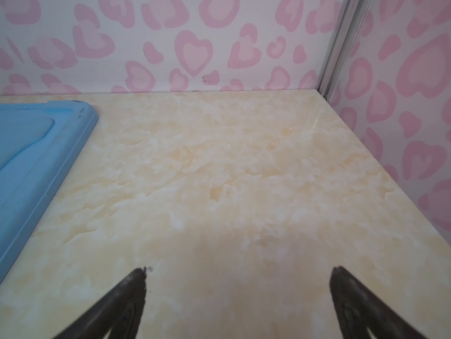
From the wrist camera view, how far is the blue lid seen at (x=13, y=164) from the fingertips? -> 295 millimetres
